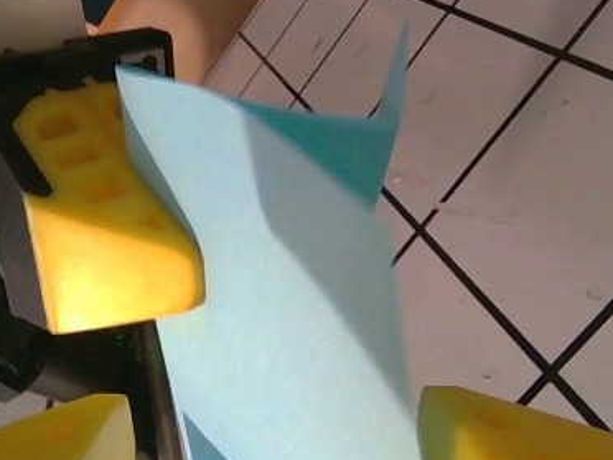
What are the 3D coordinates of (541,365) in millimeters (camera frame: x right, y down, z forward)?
(82, 47, 237)

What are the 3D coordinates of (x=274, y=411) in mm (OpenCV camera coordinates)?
(-7, 36, 134)

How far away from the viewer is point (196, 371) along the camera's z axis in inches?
6.02

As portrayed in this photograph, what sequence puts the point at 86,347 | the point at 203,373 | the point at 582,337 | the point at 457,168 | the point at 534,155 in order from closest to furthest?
the point at 203,373 < the point at 582,337 < the point at 534,155 < the point at 457,168 < the point at 86,347

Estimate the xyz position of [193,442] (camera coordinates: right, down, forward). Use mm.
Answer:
(-28, 52, 163)

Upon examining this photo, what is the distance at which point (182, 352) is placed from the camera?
0.155 metres

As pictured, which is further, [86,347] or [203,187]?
[86,347]

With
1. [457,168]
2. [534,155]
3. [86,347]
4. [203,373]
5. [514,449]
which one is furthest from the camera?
[86,347]

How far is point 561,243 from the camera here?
0.826ft

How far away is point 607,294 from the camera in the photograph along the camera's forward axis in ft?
0.752

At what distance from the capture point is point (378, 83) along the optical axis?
399mm

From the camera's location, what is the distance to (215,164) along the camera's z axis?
0.391 ft

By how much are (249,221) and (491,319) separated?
0.169m

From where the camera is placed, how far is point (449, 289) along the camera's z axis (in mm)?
285

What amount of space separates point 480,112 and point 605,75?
0.062 m

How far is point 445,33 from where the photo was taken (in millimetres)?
365

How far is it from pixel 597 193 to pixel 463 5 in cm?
16.1

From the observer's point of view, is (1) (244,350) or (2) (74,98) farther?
(2) (74,98)

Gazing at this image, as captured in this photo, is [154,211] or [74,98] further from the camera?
[74,98]

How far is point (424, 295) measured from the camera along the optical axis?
11.58 inches

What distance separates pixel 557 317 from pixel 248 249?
157 millimetres

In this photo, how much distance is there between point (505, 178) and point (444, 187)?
0.034 m
